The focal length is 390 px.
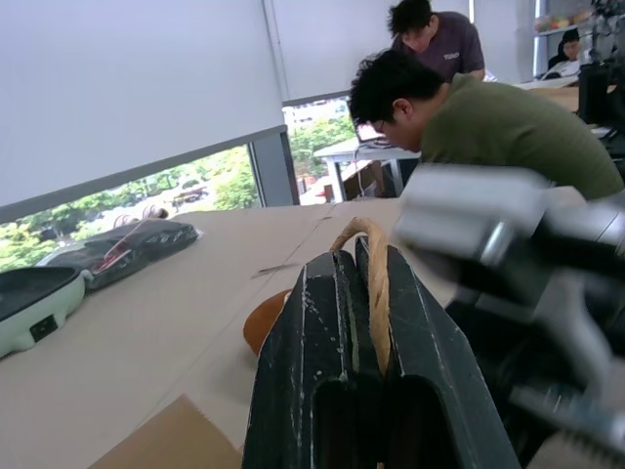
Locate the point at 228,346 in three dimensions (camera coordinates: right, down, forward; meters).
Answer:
(-0.077, 0.102, 0.357)

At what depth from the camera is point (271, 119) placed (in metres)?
1.407

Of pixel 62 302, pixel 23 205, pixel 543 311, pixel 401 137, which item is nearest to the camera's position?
pixel 543 311

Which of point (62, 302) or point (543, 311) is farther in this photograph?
point (62, 302)

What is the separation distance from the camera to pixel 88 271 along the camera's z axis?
0.511 m

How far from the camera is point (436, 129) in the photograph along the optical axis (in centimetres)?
85.6

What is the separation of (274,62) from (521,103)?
905mm

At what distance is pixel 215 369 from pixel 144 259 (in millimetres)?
327

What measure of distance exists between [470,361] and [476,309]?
8.5 centimetres

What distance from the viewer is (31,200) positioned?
0.749m

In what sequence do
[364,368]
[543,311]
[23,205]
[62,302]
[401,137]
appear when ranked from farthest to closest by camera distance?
1. [401,137]
2. [23,205]
3. [62,302]
4. [543,311]
5. [364,368]

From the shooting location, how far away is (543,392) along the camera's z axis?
12.7 centimetres

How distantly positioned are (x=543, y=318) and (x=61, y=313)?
1.662 ft

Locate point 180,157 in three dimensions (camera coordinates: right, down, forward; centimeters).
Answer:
(-35.9, -21.4, 105.8)

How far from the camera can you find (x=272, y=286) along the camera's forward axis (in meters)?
0.455

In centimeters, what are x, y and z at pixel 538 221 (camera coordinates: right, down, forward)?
(6.9, -0.4, 11.6)

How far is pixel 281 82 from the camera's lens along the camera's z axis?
1.447m

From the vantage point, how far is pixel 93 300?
1.698 ft

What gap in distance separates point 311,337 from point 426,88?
970mm

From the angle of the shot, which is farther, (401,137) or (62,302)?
(401,137)

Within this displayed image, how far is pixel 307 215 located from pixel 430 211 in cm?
58.6

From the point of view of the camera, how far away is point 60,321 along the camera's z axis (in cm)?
45.8

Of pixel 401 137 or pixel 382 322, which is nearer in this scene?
pixel 382 322
